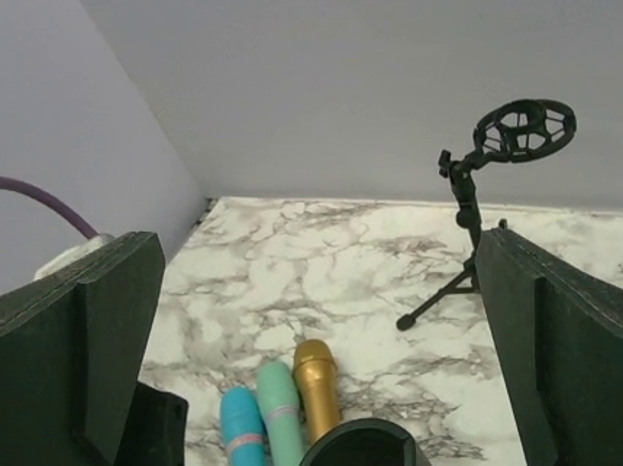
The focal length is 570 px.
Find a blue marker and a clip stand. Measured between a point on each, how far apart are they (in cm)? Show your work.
Blue marker: at (242, 424), depth ≈ 57.9 cm
Clip stand: at (526, 130), depth ≈ 56.0 cm
Offset across the image ≈ 41.2 cm
Depth offset = 57.9 - 56.0 = 1.9 cm
Distance = √(offset across the image² + depth offset²) = √(41.2² + 1.9²) = 41.2 cm
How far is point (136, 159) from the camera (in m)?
0.911
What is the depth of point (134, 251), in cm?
12.9
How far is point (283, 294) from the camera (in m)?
0.766
